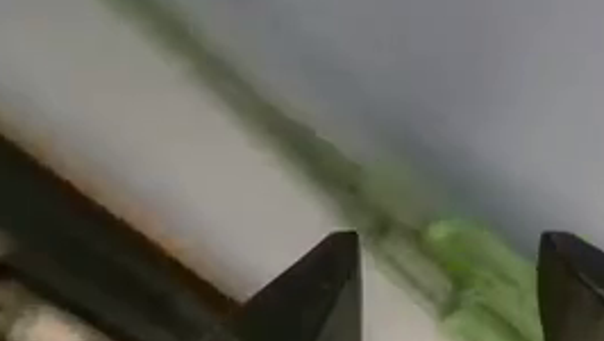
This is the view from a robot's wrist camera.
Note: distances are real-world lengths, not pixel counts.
The spot at 3,14 and the spot at 76,178 sit about 1.8 inches from each other.
Between the spot at 175,276 and the spot at 557,271, the one closer to the camera is the spot at 557,271.
Measured from the camera, the spot at 196,1 is 4.3 inches away.
Looking at the spot at 3,14 and the spot at 76,178, what sits nearer the lens is the spot at 3,14.
The 3D distance between the spot at 196,1 and the spot at 175,276 comes to 3.2 inches.
The spot at 48,173 has a depth from the camera of 6.2 inches.
The distance from the camera to the spot at 380,321 is 6.7 inches.
